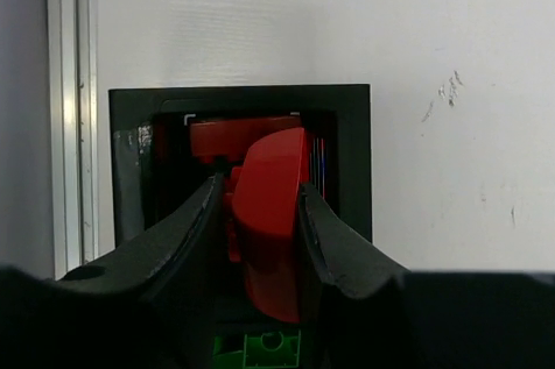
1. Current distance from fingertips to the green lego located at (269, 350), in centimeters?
15.0
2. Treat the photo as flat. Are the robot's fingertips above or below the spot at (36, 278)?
above
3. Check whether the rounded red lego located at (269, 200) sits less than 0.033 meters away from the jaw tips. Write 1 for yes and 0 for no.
1
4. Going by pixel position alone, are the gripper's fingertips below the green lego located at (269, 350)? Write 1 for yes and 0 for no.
0
